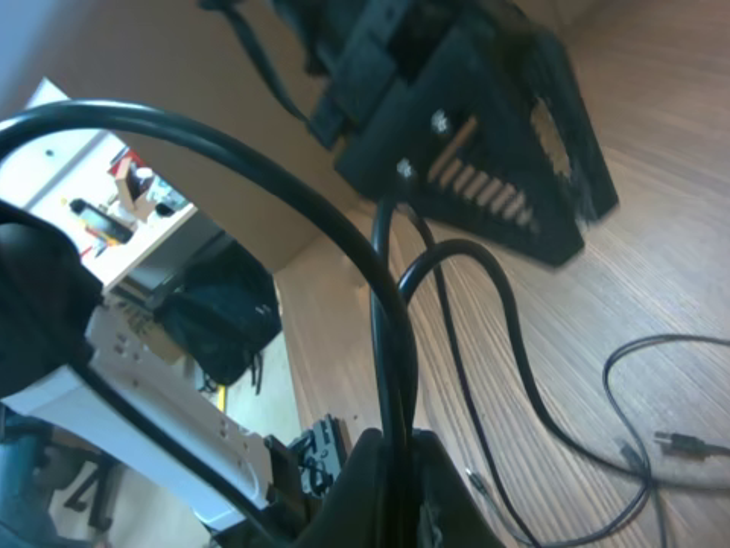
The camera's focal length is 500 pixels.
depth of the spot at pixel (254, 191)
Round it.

The camera sees the spot at pixel (254, 191) at a depth of 85 centimetres.

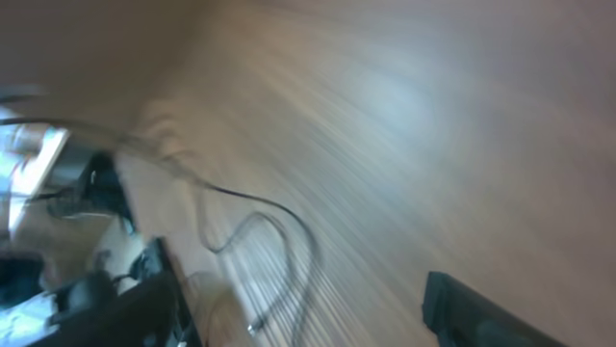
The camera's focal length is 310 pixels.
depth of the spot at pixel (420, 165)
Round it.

The camera sees the spot at pixel (420, 165) at a depth of 33 centimetres.

